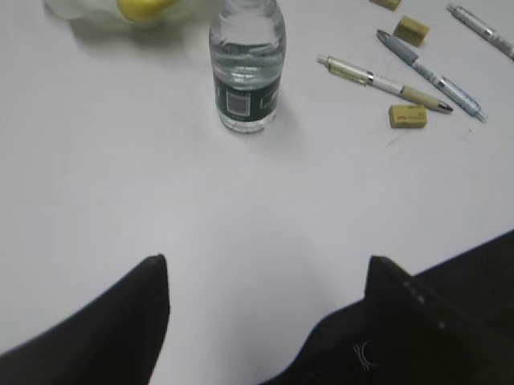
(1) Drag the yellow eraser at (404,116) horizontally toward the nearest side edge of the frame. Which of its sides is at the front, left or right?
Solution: right
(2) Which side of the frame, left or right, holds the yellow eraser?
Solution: right
